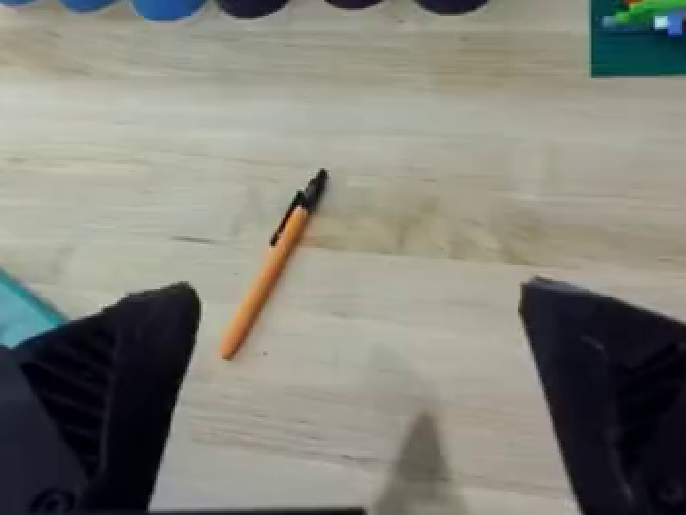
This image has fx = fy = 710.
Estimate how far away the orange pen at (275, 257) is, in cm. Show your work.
Physical size ≈ 14.2 cm
Opposite edges: (226, 357), (320, 170)
Apparent size = √((320 - 226)² + (357 - 170)²) = 209 px
Depth = focal length × physical size / apparent size = 710 × 14.2 / 209 = 48.2 cm
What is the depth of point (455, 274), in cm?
45.8
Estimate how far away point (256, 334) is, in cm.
46.8
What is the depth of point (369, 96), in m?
0.525
